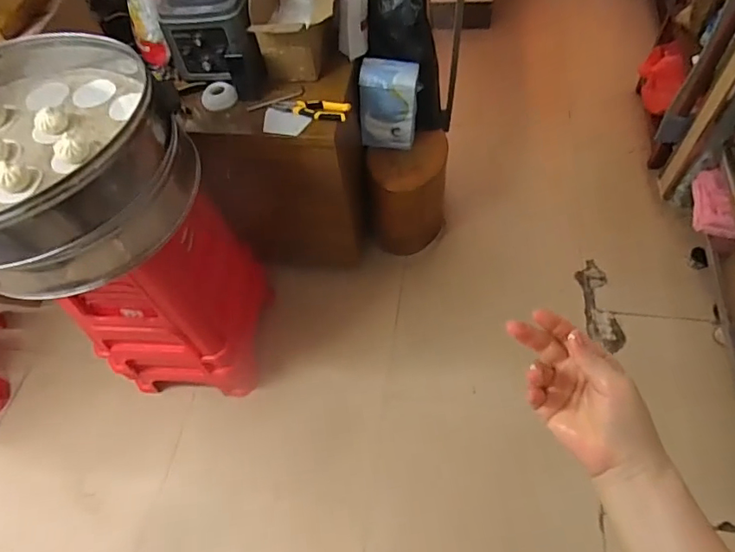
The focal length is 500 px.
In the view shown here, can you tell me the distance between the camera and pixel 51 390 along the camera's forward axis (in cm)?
159.8

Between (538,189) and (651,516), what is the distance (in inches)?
63.75

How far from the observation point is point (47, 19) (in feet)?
3.755

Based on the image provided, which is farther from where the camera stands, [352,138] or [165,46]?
[352,138]

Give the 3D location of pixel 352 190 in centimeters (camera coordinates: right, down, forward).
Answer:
(-4.6, -26.0, 152.9)

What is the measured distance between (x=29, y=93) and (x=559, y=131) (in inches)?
68.46

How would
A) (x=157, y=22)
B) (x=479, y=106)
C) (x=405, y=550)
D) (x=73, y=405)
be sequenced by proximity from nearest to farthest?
1. (x=157, y=22)
2. (x=405, y=550)
3. (x=73, y=405)
4. (x=479, y=106)

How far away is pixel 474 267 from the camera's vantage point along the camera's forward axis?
1741 mm

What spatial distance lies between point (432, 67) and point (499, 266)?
0.698 meters

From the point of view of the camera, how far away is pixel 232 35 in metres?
1.189

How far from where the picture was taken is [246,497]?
144.6cm

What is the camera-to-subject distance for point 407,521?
4.693 ft

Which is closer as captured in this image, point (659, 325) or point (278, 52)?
point (278, 52)

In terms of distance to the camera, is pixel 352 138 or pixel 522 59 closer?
pixel 352 138

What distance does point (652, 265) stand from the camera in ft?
5.447

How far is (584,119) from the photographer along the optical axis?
1998 mm

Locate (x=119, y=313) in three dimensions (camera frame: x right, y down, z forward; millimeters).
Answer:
(-591, 90, 1195)

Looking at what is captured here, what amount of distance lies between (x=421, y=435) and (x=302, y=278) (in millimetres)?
622

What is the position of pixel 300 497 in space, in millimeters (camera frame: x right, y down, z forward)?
(-194, 640, 1451)

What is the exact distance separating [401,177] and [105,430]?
119.3cm

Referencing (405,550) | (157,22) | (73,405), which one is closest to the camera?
(157,22)

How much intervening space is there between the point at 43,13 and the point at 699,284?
6.369 ft

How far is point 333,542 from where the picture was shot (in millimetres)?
1386
